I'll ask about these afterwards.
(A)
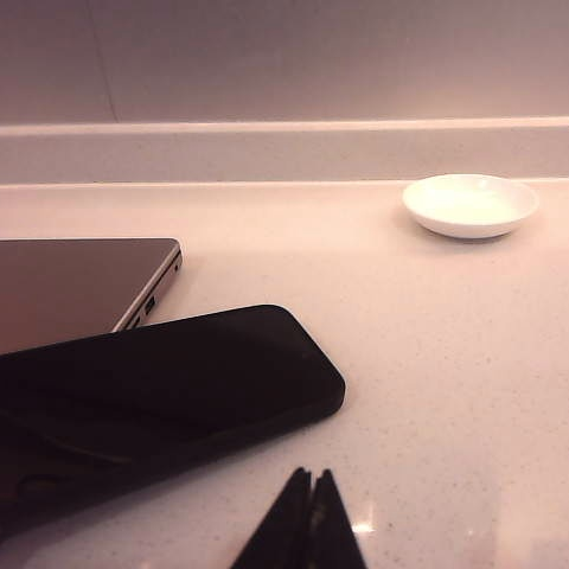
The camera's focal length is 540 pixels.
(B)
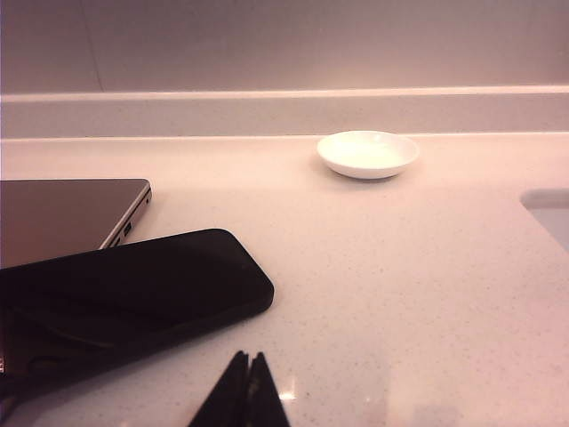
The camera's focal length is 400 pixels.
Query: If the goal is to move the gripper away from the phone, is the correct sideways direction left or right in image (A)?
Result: Right
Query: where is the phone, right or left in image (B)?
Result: Left
